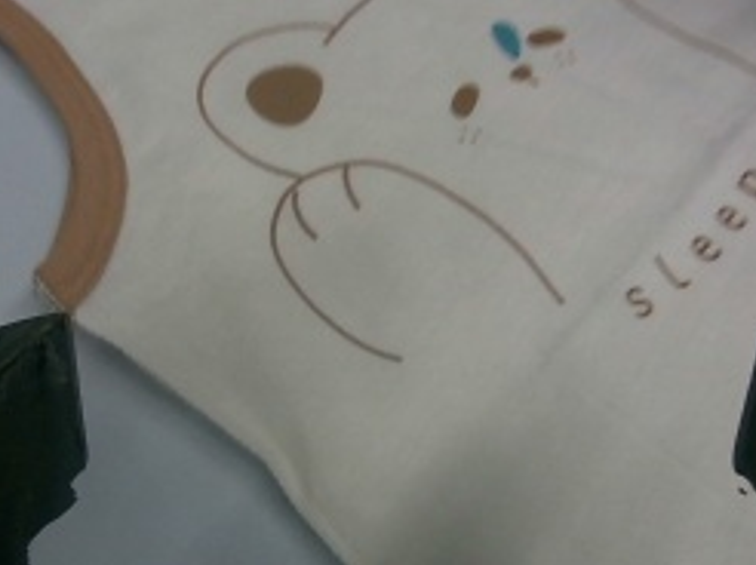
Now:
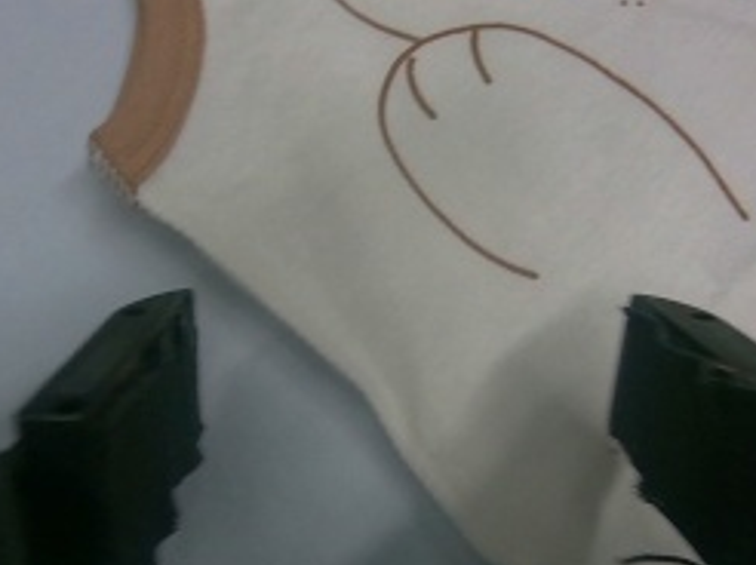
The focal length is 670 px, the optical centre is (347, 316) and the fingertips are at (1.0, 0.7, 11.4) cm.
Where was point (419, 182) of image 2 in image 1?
[305, 290]
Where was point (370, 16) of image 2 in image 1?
[261, 160]
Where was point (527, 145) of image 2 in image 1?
[390, 256]
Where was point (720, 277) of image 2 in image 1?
[544, 351]
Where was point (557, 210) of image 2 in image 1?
[416, 305]
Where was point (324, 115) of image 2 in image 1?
[226, 241]
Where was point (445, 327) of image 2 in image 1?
[330, 405]
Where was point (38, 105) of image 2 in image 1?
out of view
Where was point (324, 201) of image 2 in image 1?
[228, 310]
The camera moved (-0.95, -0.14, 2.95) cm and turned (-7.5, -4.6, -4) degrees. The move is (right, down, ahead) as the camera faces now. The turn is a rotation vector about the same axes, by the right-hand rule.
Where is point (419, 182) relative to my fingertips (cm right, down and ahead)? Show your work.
In image 1: (305, 290)
Lens distortion: small
With the camera's turn undone = (305, 290) rotated by (7.5, 4.6, 4) degrees = (364, 200)
Disparity in x = 364 - 419 = -55 px
Pixels from centre = 364 - 347 = 17 px
Depth = (focal length * move right - pixels from centre * move ahead) / disparity = (670 * (-0.95) - 17 * 2.95) / (-55) = (-636.5 - 50.15) / (-55) = -686.65 / (-55) = 12.5 cm
Right of the camera = (x - centre x) * depth / focal length = (419 - 347) * 12.5 / 670 = 1.3 cm
Down from the camera = (y - centre y) * depth / focal length = (182 - 316) * 12.5 / 670 = -2.5 cm
From the fingertips = (right, down, depth) - fingertips = (1.3, -2.5, 12.5) - (1.0, 0.7, 11.4) = (0.3, -3.2, 1.1) cm
Would closing now pinch that exact spot? no
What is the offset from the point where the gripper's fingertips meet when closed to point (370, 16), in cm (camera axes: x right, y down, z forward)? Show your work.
In image 1: (261, 160)
Lens distortion: small
With the camera's turn undone = (261, 160) rotated by (7.5, 4.6, 4) degrees = (327, 61)
Disparity in y = 61 - 16 = 45 px
Pixels from centre = 61 - 316 = -255 px
Depth = (focal length * move down - pixels from centre * move ahead) / disparity = (670 * (-0.14) - (-255) * 2.95) / 45 = (-93.8 - (-752.25)) / 45 = 658.45 / 45 = 14.6 cm
Right of the camera = (x - centre x) * depth / focal length = (370 - 347) * 14.6 / 670 = 0.5 cm
Down from the camera = (y - centre y) * depth / focal length = (16 - 316) * 14.6 / 670 = -6.5 cm
From the fingertips = (right, down, depth) - fingertips = (0.5, -6.5, 14.6) - (1.0, 0.7, 11.4) = (-0.5, -7.2, 3.2) cm
Would closing now pinch that exact spot? no
